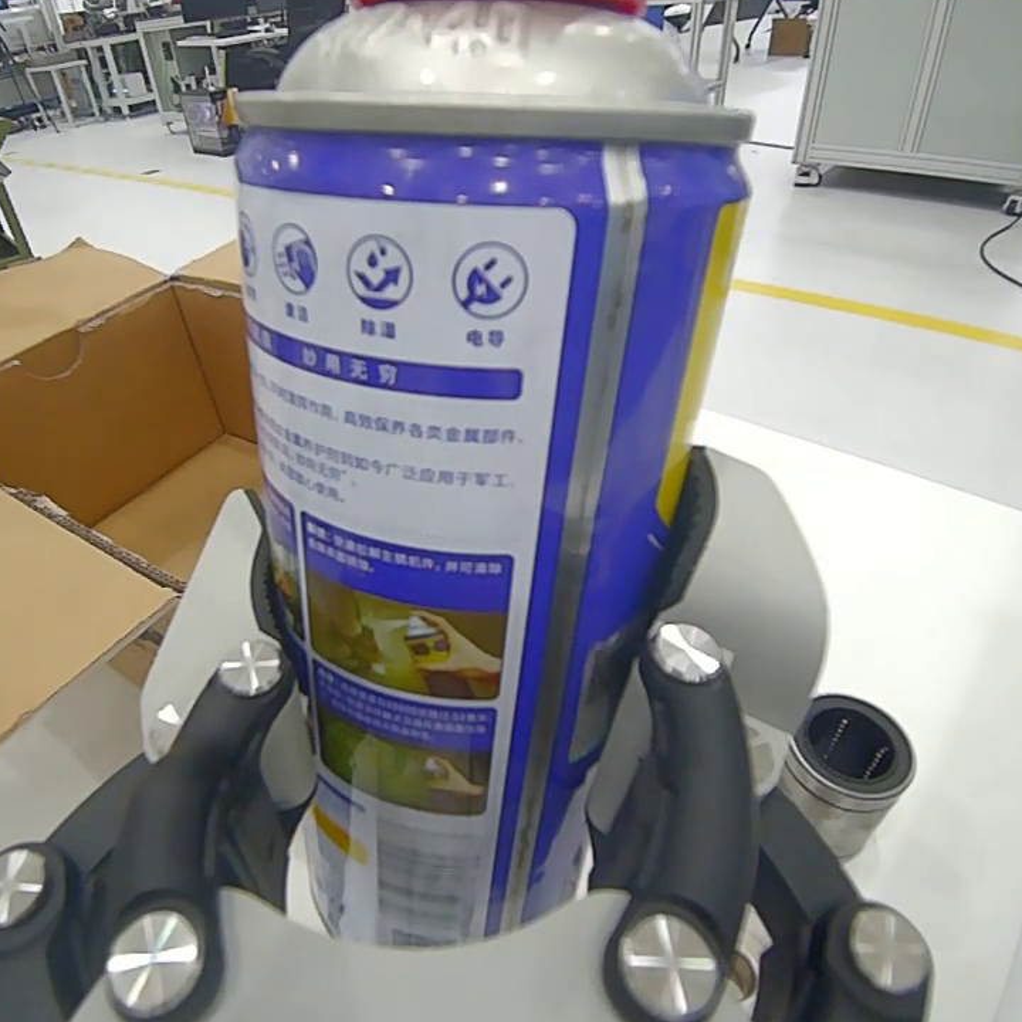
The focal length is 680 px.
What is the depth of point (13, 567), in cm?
29.1
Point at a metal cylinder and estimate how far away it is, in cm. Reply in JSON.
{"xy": [835, 772], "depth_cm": 27.8}
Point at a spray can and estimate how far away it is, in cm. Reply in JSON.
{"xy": [494, 195], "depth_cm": 6.4}
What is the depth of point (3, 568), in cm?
29.1
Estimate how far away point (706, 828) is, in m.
0.065
